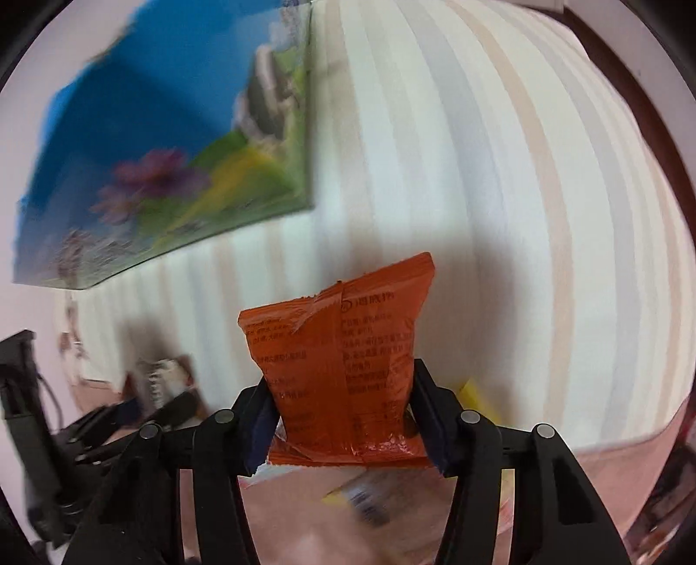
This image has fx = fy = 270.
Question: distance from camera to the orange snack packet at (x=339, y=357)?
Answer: ~0.080 m.

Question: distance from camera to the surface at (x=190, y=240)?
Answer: ~0.139 m.

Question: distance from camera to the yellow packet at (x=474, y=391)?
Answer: ~0.099 m.

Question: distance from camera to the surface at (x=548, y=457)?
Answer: ~0.048 m.

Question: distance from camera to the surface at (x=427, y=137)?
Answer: ~0.105 m.

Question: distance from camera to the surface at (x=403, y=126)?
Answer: ~0.108 m.

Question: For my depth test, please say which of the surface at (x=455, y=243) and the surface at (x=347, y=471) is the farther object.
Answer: The surface at (x=347, y=471).

